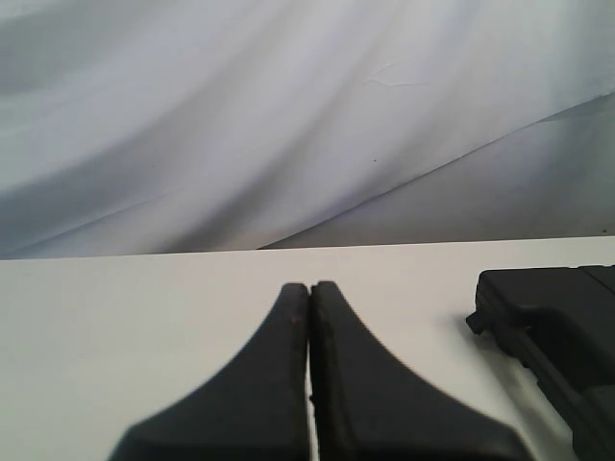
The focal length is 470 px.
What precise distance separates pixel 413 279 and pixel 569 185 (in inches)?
23.75

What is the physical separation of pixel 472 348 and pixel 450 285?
5.21 inches

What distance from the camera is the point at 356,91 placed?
92.1 centimetres

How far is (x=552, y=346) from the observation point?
17.31 inches

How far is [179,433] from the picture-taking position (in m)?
0.055

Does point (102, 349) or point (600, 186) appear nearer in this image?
point (102, 349)

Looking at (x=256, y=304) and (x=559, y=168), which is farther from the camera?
(x=559, y=168)

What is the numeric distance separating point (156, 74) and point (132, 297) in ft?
1.488

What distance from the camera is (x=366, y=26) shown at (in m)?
0.880

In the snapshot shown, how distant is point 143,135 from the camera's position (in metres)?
0.907

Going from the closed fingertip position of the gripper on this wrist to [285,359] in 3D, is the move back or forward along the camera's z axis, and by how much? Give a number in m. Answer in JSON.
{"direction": "back", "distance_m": 0.041}

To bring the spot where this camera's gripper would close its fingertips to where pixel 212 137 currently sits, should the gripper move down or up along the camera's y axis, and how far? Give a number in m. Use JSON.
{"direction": "up", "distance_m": 0.171}

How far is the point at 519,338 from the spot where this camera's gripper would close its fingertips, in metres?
0.379

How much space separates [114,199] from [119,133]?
0.442 ft

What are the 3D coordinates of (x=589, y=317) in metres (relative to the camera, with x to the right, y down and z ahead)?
(0.255, 0.097, 0.430)

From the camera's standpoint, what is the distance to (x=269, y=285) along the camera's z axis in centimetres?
62.2

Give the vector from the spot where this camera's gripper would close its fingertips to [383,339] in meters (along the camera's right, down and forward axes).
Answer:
(0.081, 0.107, 0.384)

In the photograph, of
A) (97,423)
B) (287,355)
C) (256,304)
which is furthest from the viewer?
(256,304)

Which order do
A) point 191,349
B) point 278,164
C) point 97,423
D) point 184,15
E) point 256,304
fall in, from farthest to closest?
point 278,164 > point 184,15 > point 256,304 > point 191,349 > point 97,423

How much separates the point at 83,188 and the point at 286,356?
0.963 meters

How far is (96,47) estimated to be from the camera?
85.9cm

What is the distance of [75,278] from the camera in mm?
655

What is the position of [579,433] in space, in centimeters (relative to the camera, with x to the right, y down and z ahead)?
(19.4, 15.9, 33.7)

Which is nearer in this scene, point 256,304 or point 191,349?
point 191,349

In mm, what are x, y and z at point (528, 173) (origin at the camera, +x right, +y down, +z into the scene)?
(475, -77, 1019)

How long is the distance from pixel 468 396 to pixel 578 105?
2.531 ft

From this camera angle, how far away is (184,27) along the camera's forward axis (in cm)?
85.3
